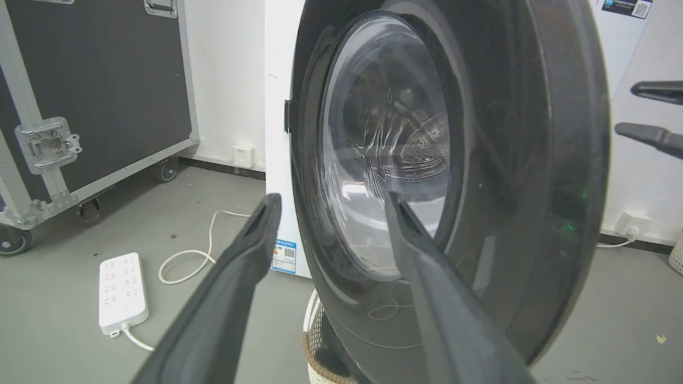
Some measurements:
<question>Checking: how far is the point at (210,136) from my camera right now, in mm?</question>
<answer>1216</answer>
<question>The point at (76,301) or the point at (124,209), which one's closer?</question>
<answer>point at (76,301)</answer>
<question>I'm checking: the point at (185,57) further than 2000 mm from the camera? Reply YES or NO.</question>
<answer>NO</answer>
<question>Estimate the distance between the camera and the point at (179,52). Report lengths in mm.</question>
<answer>998</answer>
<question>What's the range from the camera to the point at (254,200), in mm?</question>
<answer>1069</answer>
